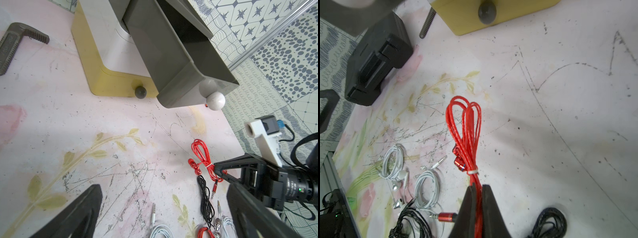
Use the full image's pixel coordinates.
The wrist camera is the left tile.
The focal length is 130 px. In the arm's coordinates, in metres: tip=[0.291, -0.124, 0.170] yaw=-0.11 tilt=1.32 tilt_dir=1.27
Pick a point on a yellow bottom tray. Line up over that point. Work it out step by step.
Yellow bottom tray: at (108, 82)
Spot straight below the gripper: (97, 224)
Gap right in the image ≈ -0.067 m (measured in the arm's xy plane; from this camera angle, the point appears right of the landing spot)
Gap up in the image ≈ 0.199 m
Image right, in the arm's axes = (cos(yaw), sin(yaw)) = (cos(-0.11), sin(-0.11)) = (0.994, -0.110)
Image up, in the arm's axes = (-sin(yaw), cos(yaw)) = (0.110, 0.994)
Move = gap right * image right + gap up * image up = -0.067 * (0.994, -0.110) + 0.199 * (0.110, 0.994) = (-0.045, 0.205) m
Target = tip + move = (0.291, -0.124) + (-0.045, 0.205) = (0.246, 0.081) m
Distance to move = sqrt((-0.045)^2 + 0.205^2) = 0.210 m
Lined up to begin with (within 0.02 m)? 0.210 >= 0.02, so no
